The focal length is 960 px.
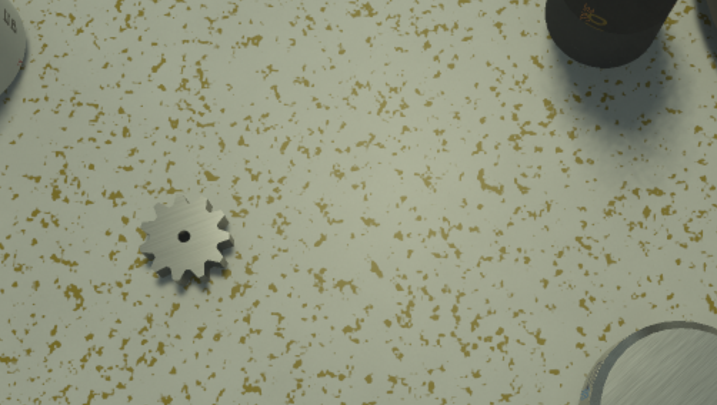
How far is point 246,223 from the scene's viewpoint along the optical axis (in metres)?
0.478

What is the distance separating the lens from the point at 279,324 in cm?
46.3

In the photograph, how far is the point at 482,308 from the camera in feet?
1.515

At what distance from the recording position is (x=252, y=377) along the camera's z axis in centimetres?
45.7

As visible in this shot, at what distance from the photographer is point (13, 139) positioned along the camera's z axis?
1.621ft

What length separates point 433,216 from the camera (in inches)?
18.71

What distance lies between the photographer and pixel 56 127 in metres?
0.495

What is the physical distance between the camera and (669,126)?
484 mm
